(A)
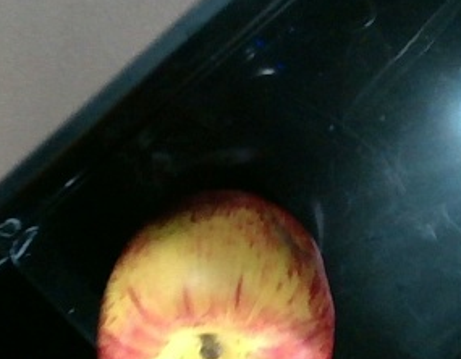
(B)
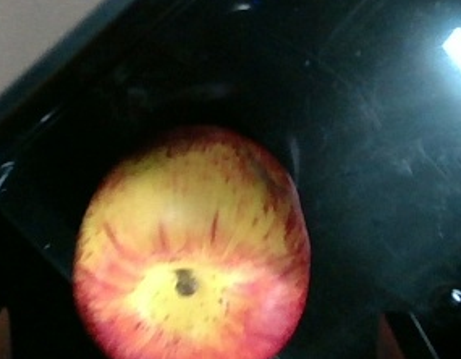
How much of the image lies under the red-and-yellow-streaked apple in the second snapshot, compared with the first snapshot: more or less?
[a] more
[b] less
[a] more

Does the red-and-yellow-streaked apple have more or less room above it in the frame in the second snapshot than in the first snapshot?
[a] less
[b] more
[a] less

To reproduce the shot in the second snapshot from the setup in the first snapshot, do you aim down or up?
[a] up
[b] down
[b] down

